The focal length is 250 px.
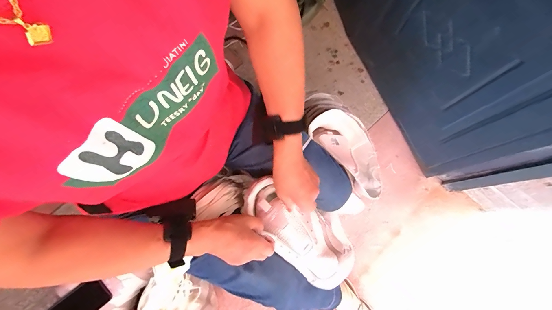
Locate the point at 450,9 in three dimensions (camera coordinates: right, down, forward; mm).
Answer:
(441, -367, 621)

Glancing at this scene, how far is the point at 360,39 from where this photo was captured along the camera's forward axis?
0.982 metres

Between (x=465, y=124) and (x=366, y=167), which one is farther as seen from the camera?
(x=465, y=124)

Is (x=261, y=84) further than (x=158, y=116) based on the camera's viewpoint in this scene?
Yes

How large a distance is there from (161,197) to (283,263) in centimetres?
25.1

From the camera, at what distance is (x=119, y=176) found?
0.750 ft

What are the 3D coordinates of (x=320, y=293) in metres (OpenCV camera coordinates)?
(0.100, 0.311, 0.553)

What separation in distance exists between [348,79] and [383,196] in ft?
1.547

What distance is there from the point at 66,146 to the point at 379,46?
987 mm

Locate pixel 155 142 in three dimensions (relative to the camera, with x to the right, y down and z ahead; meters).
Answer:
(-0.119, -0.012, 0.242)

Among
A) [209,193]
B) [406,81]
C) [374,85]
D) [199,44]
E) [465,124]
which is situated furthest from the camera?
[374,85]

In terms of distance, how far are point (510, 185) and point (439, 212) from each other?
0.230 metres

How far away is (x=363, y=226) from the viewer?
865 millimetres

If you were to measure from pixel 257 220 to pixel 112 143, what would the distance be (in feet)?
0.903

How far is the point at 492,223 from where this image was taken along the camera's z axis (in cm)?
90.7

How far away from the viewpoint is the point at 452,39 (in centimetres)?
62.4

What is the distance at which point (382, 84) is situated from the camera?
0.951m

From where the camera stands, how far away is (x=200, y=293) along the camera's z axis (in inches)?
26.87

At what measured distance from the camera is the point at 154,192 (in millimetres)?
337

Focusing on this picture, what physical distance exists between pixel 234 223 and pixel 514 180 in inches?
30.71

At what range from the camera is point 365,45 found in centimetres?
97.0

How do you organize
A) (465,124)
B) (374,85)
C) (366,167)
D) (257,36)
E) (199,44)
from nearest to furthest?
(199,44) → (257,36) → (366,167) → (465,124) → (374,85)

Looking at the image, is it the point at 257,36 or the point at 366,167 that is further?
the point at 366,167
